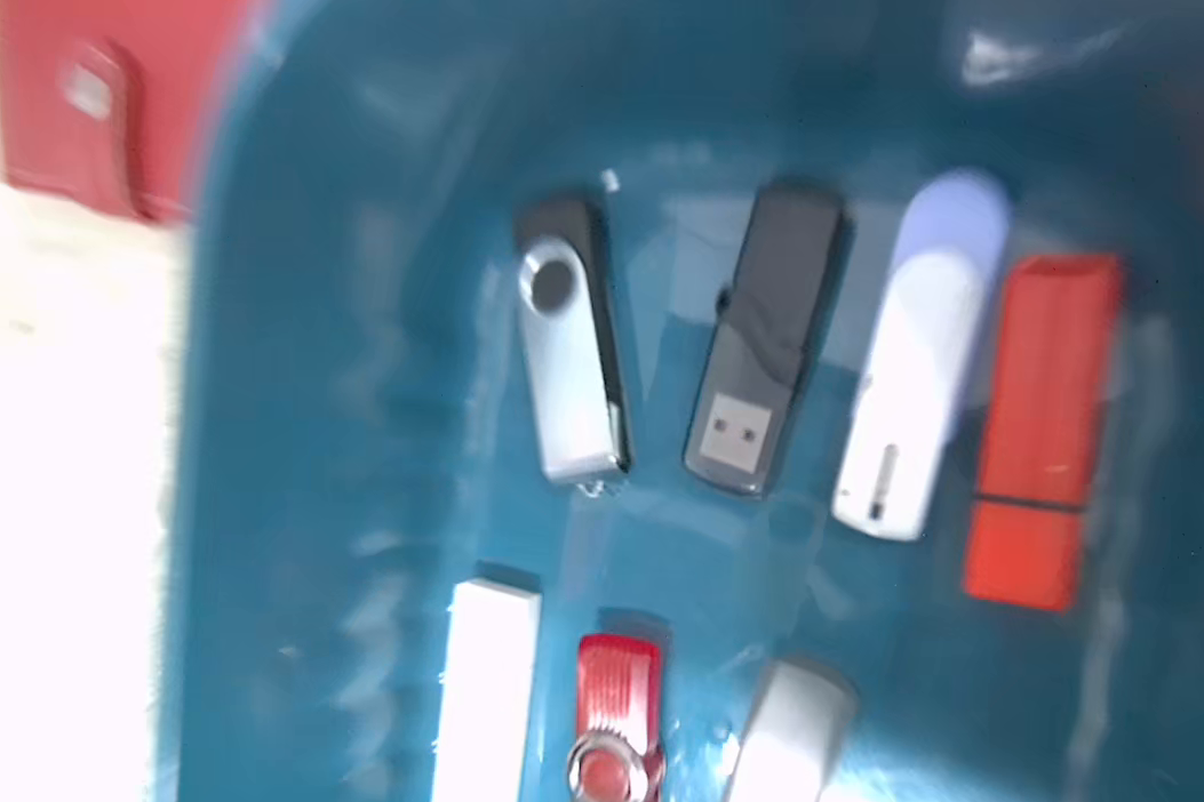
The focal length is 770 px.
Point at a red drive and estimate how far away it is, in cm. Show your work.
Pixel: (1065, 294)
Edges: (987, 419), (1097, 435)
Apparent size = sqrt((1097 - 987)**2 + (435 - 419)**2) = 111 px
Actual size ~ 1.8 cm
Distance = focal length * actual size / apparent size = 770 * 1.8 / 111 = 12.5 cm
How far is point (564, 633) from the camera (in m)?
0.176
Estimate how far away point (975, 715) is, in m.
0.145
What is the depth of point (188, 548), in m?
0.130
